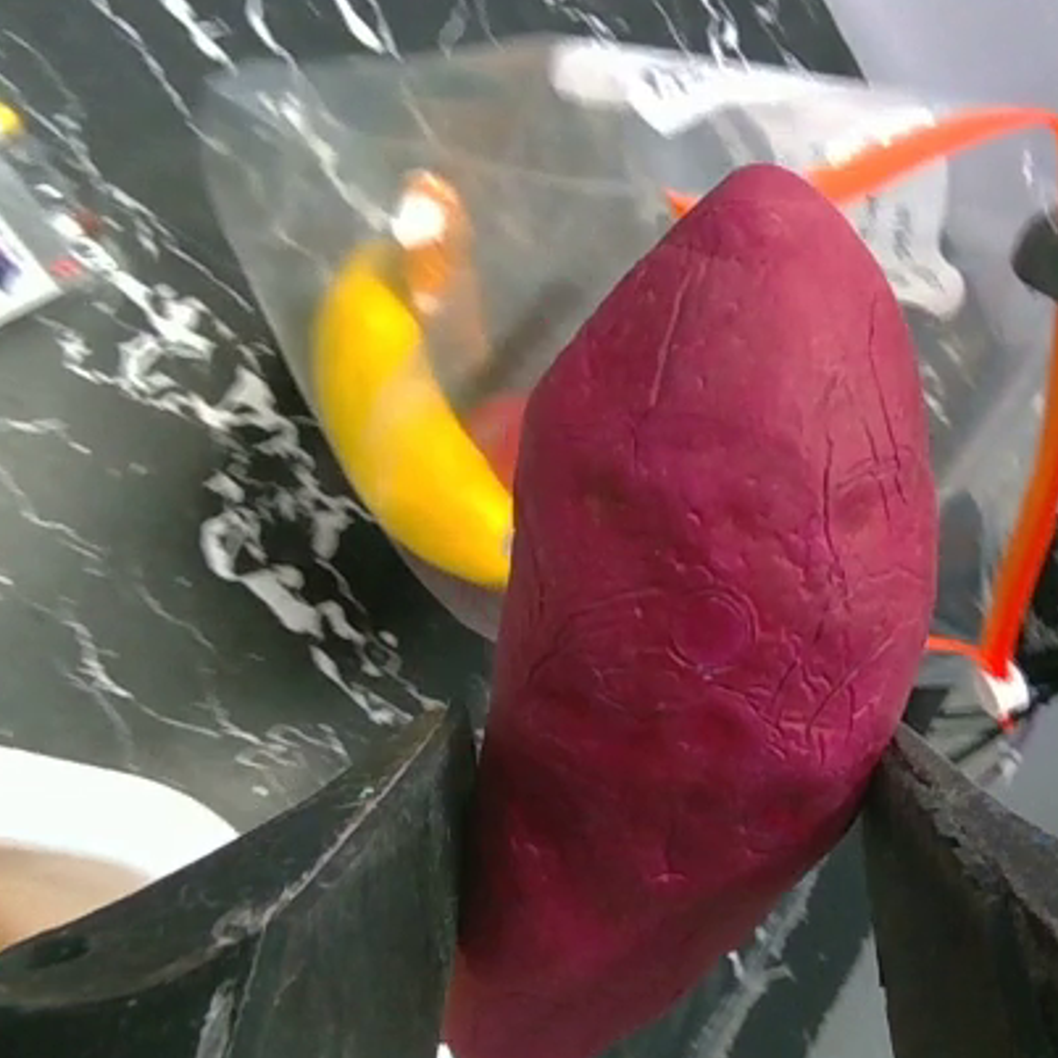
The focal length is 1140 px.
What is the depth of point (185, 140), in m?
0.39
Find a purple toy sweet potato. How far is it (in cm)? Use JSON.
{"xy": [701, 601], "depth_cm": 11.3}
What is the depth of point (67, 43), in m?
0.37
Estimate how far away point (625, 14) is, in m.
0.57
